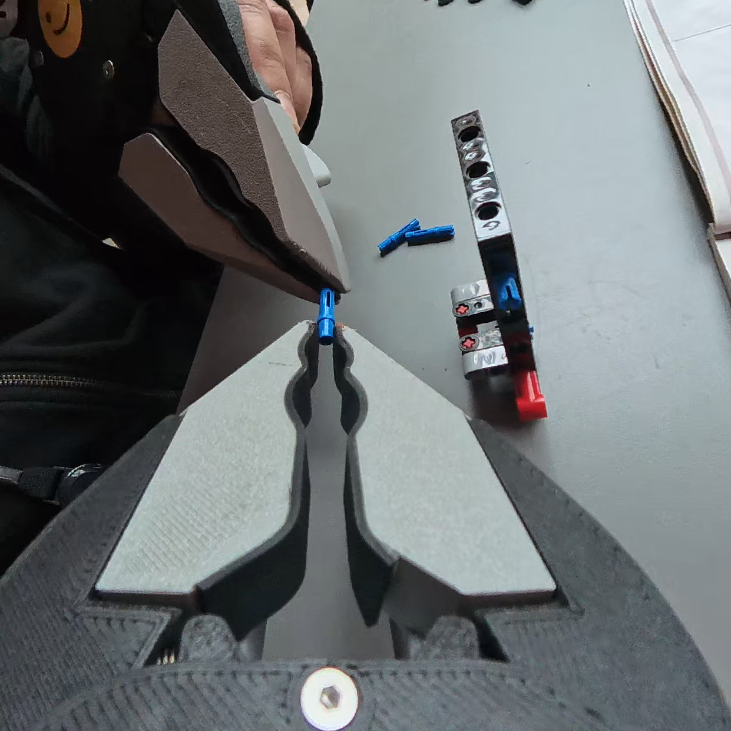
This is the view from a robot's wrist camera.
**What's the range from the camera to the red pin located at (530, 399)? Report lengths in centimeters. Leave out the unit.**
15.0

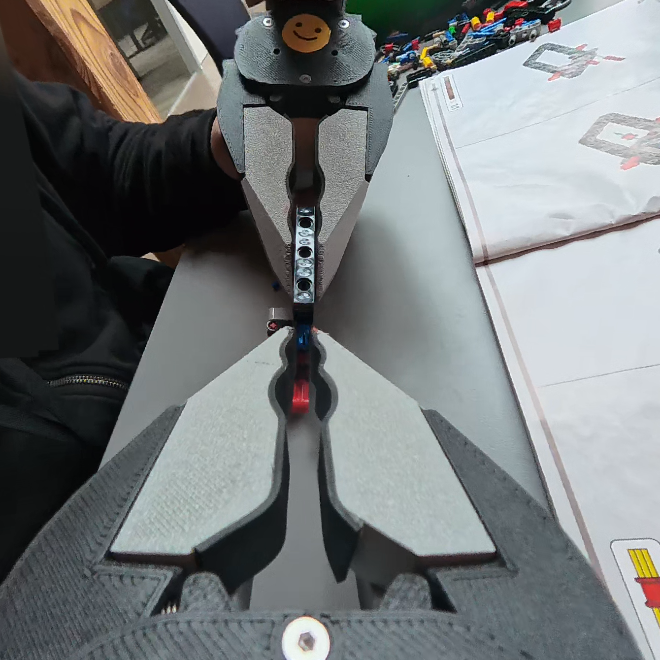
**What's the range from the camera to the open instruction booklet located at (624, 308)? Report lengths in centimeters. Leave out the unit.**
18.7

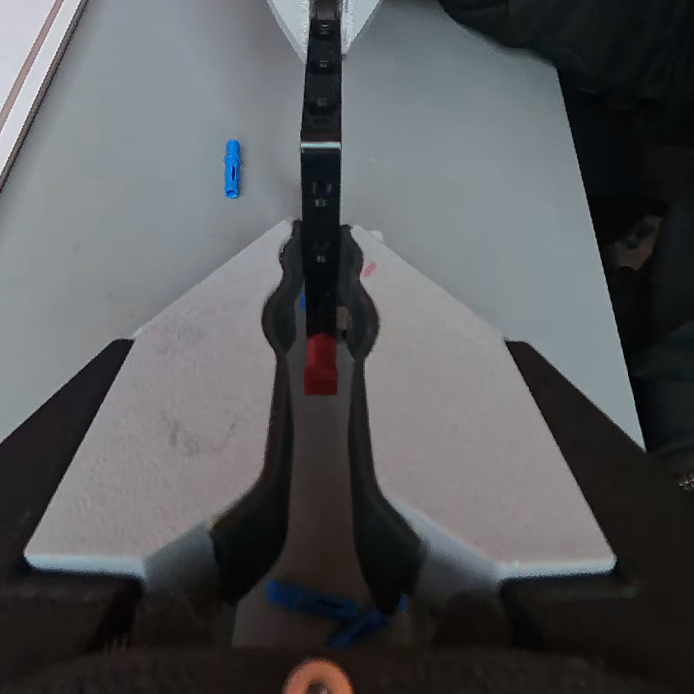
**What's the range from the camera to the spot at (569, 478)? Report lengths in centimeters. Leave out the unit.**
7.7

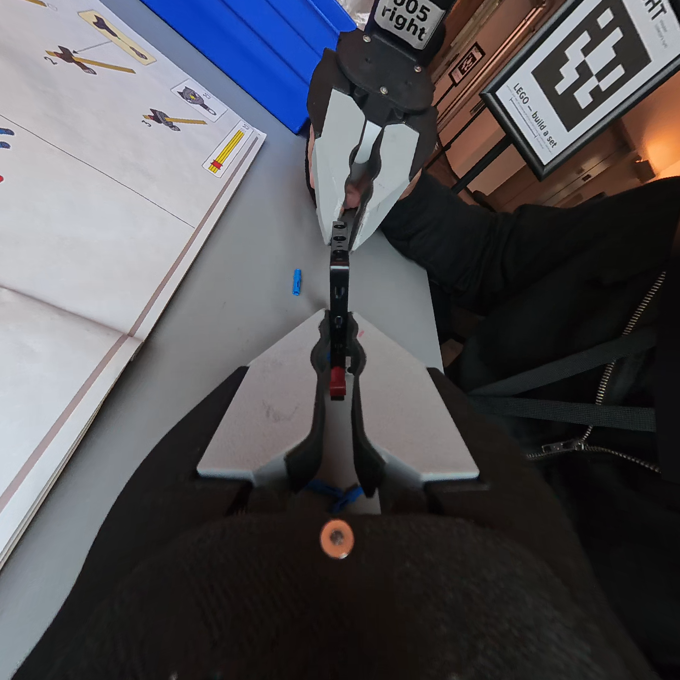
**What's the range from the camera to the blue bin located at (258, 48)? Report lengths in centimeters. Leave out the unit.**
28.8

